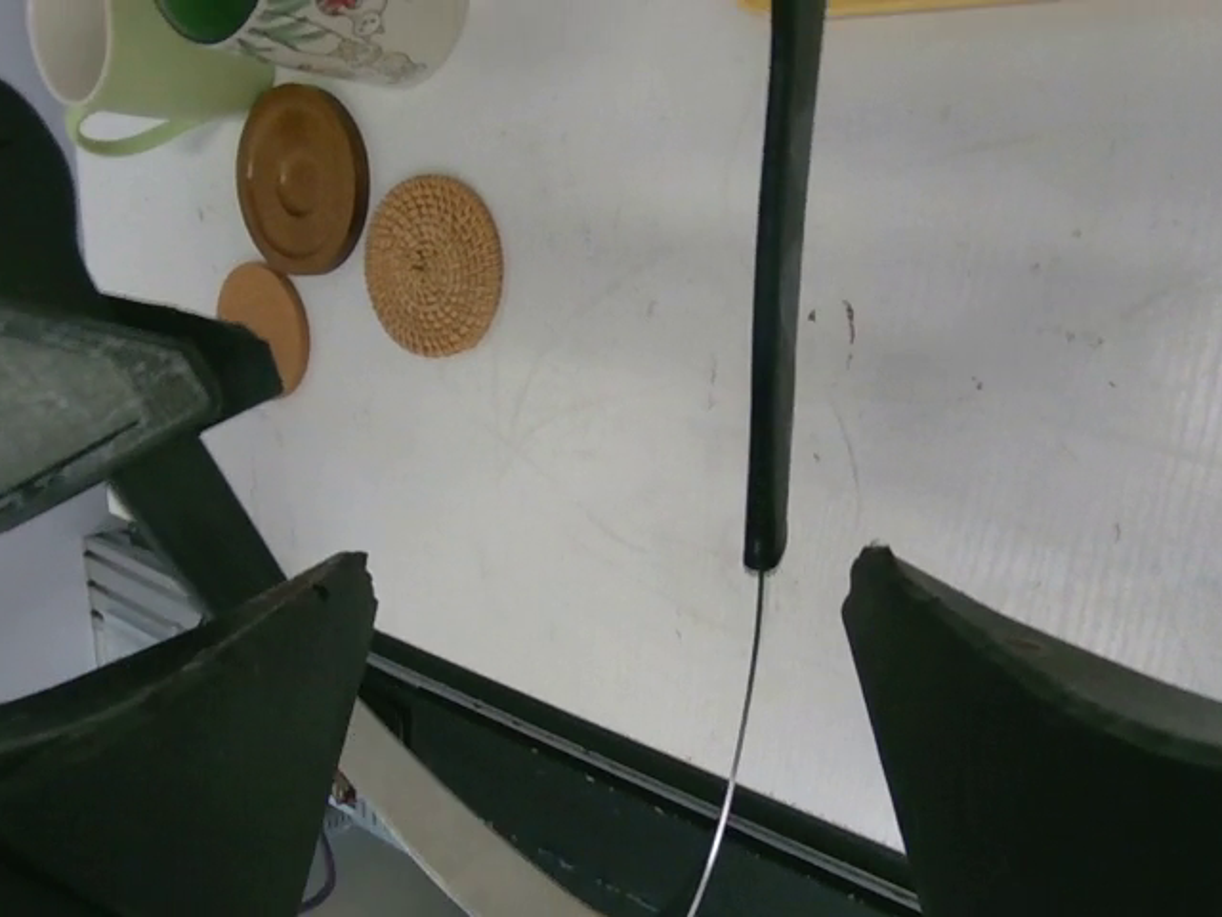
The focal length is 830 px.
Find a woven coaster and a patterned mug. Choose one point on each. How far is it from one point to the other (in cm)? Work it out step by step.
Woven coaster: at (432, 230), depth ~ 44.3 cm
Patterned mug: at (375, 42), depth ~ 38.7 cm
Difference in the image plane ~ 7.4 cm
Depth difference = 44.3 - 38.7 = 5.6 cm
Distance = sqrt(difference in the image plane**2 + depth difference**2) = sqrt(7.4**2 + 5.6**2) = 9.3 cm
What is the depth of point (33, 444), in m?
0.14
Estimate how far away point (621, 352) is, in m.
0.40
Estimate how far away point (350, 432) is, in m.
0.52
